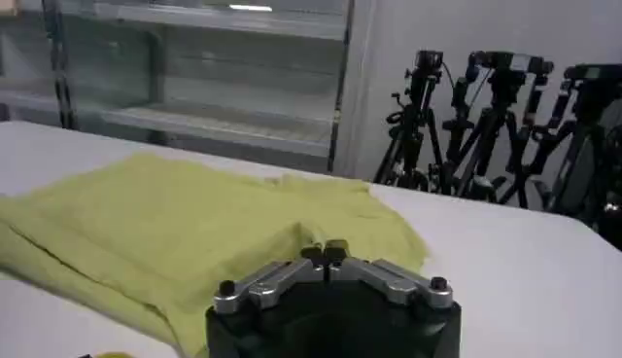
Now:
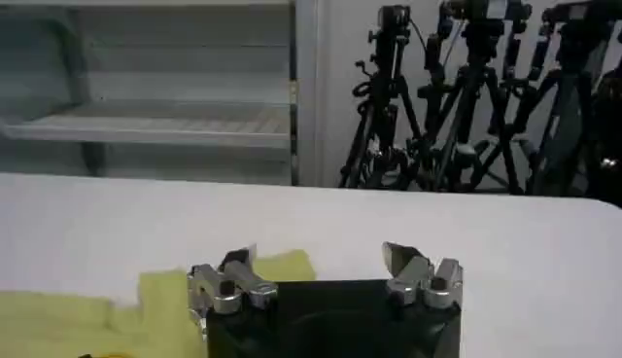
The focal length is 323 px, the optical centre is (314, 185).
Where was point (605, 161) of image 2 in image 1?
[609, 205]
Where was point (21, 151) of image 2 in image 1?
[107, 132]
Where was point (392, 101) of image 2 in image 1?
[419, 129]
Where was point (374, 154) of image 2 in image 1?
[398, 173]
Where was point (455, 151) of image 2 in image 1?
[472, 182]
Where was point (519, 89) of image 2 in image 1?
[538, 135]
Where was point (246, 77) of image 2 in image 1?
[296, 95]
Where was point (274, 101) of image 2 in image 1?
[319, 119]
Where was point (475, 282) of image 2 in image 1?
[453, 245]
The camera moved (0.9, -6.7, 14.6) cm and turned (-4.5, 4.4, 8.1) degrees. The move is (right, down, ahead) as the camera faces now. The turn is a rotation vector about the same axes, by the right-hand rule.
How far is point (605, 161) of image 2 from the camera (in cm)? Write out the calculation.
Match in image 1: (609, 205)
Lens distortion: small
With the camera's turn undone = (609, 205) rotated by (4.5, -4.4, -8.1) degrees = (565, 142)
Disparity in x = 565 - 605 = -40 px
Pixels from centre = 565 - 314 = 251 px
Depth = (focal length * move right - pixels from centre * move ahead) / disparity = (323 * 0.9 - 251 * 14.6) / (-40) = (290.7 - 3664.6) / (-40) = -3373.9 / (-40) = 84.3 cm
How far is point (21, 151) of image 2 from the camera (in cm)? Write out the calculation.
Match in image 1: (107, 132)
Lens distortion: small
With the camera's turn undone = (107, 132) rotated by (4.5, -4.4, -8.1) degrees = (59, 136)
Disparity in x = 59 - 21 = 38 px
Pixels from centre = 59 - 314 = -255 px
Depth = (focal length * move right - pixels from centre * move ahead) / disparity = (323 * 0.9 - (-255) * 14.6) / 38 = (290.7 - (-3723)) / 38 = 4013.7 / 38 = 105.6 cm
